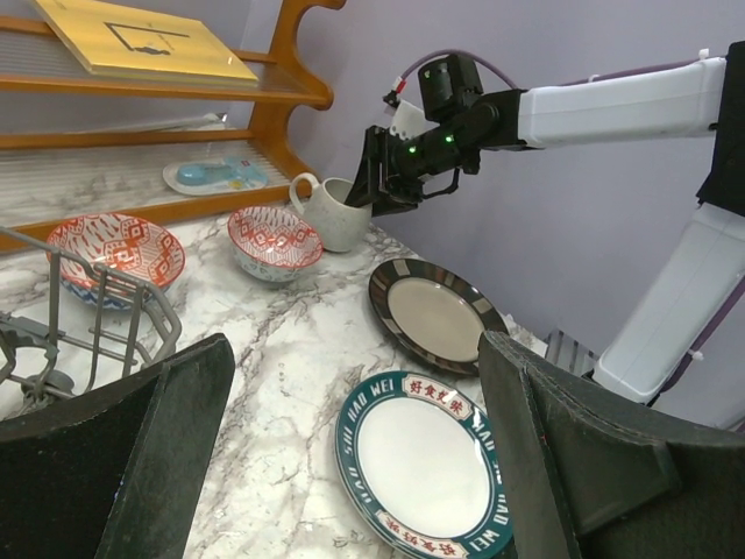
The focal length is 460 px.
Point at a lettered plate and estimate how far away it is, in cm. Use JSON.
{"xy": [414, 451], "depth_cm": 46.4}
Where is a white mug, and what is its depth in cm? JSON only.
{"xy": [342, 224], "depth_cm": 64.2}
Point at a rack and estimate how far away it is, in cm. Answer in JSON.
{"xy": [37, 66], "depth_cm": 44.0}
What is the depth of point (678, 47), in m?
0.556
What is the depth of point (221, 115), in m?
0.818
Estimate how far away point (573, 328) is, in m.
0.761
